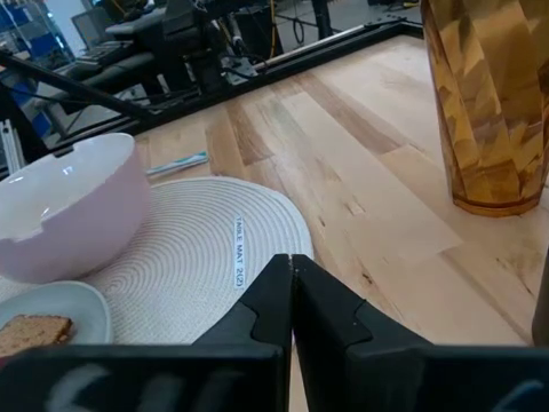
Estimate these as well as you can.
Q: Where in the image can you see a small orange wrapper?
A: I don't see the small orange wrapper anywhere in the frame.
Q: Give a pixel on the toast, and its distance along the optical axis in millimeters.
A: (21, 337), 288 millimeters
